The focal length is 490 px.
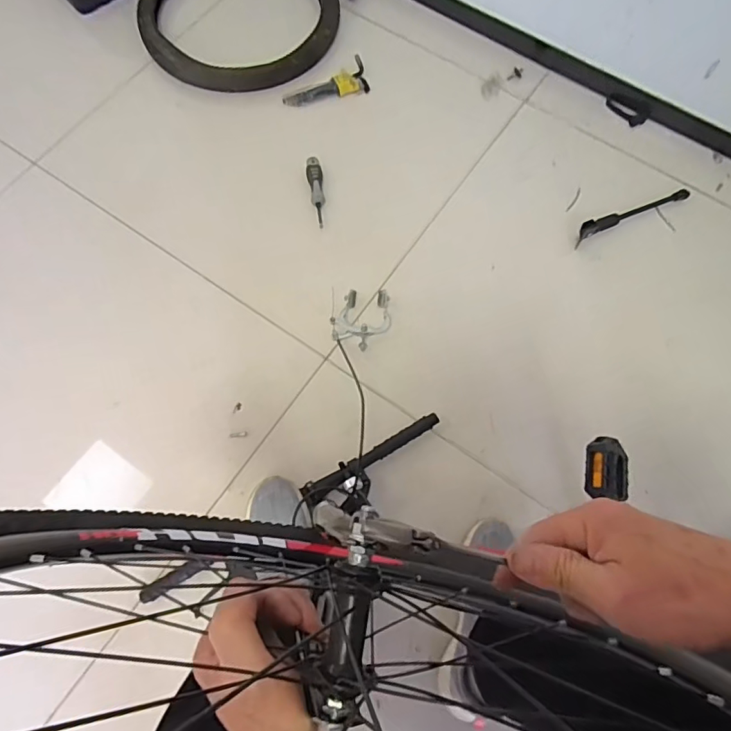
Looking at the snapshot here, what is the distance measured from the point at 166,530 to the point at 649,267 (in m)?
1.011

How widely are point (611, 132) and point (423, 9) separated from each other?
521 millimetres

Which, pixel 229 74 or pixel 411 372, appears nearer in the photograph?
pixel 411 372

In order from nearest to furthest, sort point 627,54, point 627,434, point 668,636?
point 668,636 → point 627,434 → point 627,54

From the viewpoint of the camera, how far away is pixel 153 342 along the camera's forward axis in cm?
95.0

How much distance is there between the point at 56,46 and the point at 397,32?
0.881 metres

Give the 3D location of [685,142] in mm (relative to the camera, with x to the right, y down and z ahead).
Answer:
(715, -497, 1102)

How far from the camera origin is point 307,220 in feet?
3.360

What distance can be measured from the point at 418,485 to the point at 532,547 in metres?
0.612

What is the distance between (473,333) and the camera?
3.179ft

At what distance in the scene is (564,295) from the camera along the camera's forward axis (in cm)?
98.7

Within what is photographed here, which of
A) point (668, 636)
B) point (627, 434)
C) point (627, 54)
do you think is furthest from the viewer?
point (627, 54)

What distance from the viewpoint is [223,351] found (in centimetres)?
94.6

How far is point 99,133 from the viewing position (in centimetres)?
108.8

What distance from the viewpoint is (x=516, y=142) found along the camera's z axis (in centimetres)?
109.3

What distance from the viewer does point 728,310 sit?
0.979 m

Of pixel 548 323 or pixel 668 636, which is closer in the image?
pixel 668 636

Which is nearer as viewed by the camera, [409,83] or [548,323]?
[548,323]

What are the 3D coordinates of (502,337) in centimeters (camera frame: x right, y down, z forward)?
(26.8, -5.5, 97.0)

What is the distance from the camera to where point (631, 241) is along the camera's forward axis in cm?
102.4

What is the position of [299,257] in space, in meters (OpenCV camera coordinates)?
(-0.136, -0.224, 1.021)

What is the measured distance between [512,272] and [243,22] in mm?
857

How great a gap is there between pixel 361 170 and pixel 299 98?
0.231 metres
